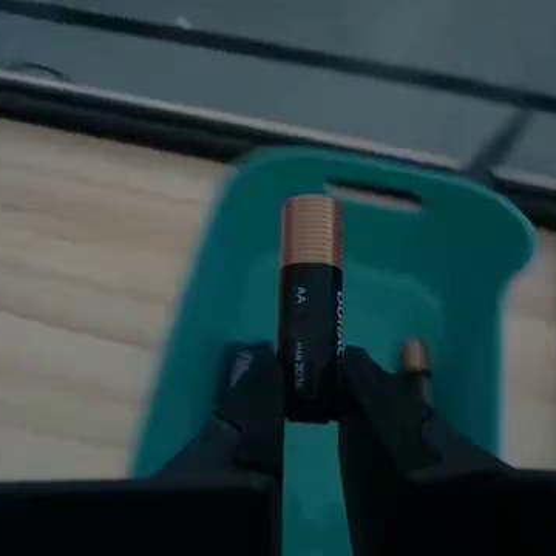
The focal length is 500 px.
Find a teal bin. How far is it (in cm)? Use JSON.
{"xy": [444, 264], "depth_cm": 27.0}
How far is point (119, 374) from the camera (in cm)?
27.2
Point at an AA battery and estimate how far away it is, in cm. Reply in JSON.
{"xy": [312, 309], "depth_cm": 10.4}
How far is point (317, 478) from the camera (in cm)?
25.0
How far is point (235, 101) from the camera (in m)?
1.436
